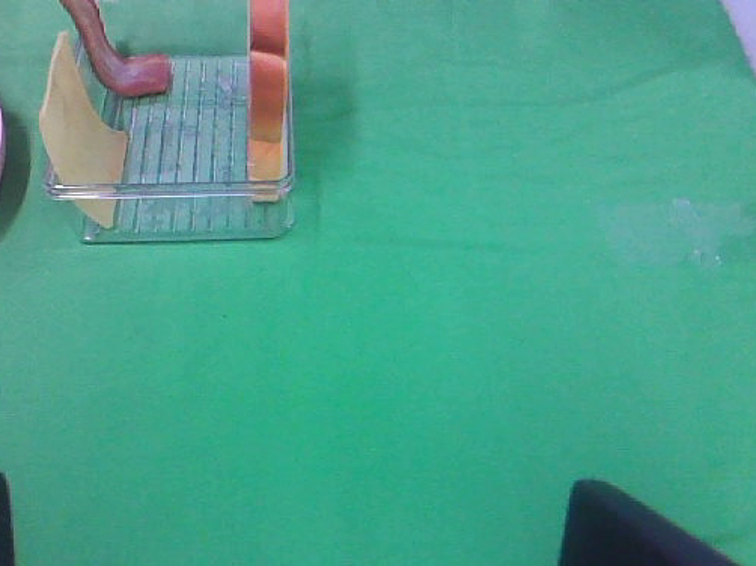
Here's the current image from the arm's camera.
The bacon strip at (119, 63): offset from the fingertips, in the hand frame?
left 103 millimetres, up 61 millimetres and forward 423 millimetres

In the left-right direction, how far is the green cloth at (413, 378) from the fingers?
right 65 millimetres

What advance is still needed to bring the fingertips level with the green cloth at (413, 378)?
240 millimetres

